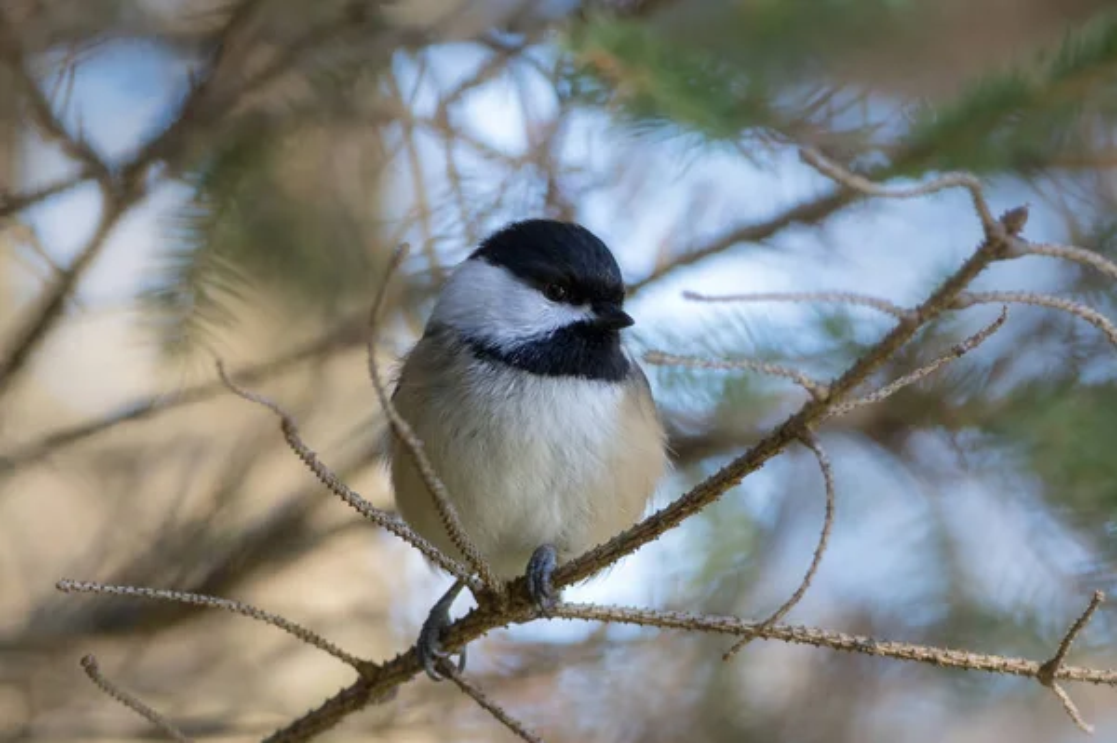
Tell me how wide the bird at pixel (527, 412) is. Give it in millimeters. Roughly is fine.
56
